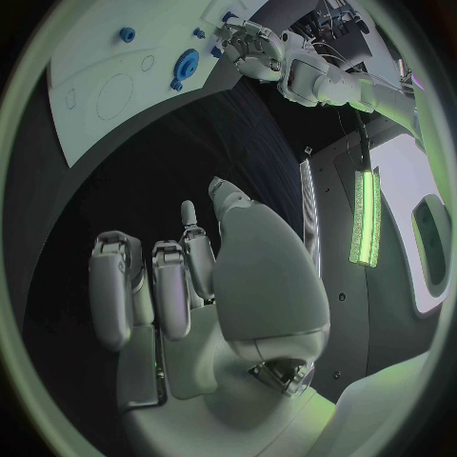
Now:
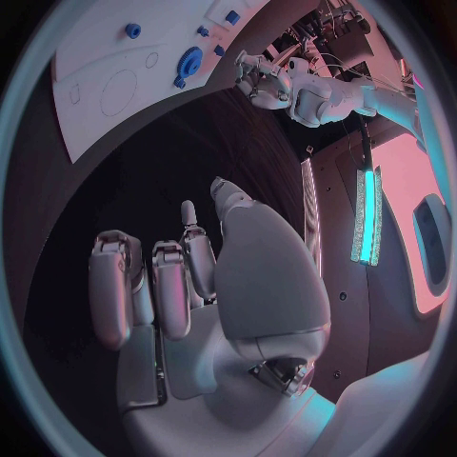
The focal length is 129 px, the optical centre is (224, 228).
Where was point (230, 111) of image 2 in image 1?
[229, 113]
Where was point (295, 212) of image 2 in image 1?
[294, 213]
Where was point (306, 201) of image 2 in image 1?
[304, 202]
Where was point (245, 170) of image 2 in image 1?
[243, 172]
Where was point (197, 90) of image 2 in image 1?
[195, 93]
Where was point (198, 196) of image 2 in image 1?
[198, 197]
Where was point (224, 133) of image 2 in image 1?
[222, 135]
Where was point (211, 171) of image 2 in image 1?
[210, 173]
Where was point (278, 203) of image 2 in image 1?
[277, 204]
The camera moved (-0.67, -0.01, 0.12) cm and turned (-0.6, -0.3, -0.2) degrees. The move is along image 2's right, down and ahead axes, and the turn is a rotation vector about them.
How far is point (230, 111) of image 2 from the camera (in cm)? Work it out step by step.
Same point in image 1: (229, 113)
Lens distortion: too large to triangulate
Estimated depth ≈ 109.3 cm
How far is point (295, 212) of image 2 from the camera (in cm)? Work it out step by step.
Same point in image 1: (294, 213)
Lens distortion: too large to triangulate
Estimated depth ≈ 172.6 cm
